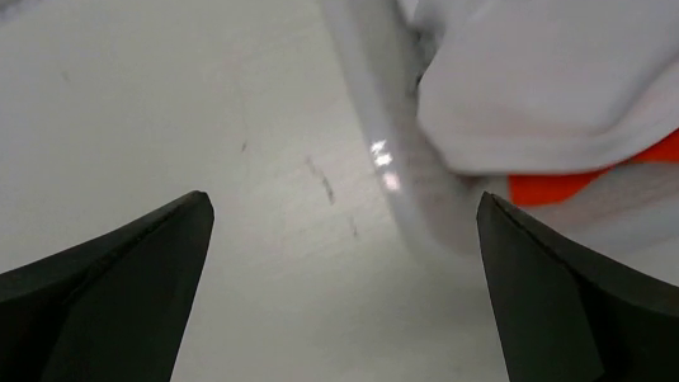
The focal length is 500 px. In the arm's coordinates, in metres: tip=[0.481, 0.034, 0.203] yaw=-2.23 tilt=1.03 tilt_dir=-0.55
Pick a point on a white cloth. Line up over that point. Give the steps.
White cloth: at (543, 9)
Going straight down, the gripper lands at: (406, 212)
Error right in the image ≈ 0.074 m
Error up in the image ≈ 0.093 m
Image right, in the arm's axes = (cos(yaw), sin(yaw)) = (cos(-2.23), sin(-2.23)) = (-0.612, -0.790)
Image up, in the arm's axes = (-sin(yaw), cos(yaw)) = (0.790, -0.612)
Move = error right · image right + error up · image up = 0.074 · (-0.612, -0.790) + 0.093 · (0.790, -0.612) = (0.028, -0.115) m
Target = tip + move = (0.481, 0.034) + (0.028, -0.115) = (0.509, -0.081) m
Length of the move = √(0.028² + (-0.115)²) = 0.118 m
Lined up before the move (within 0.02 m)? 0.118 ≥ 0.02, so no
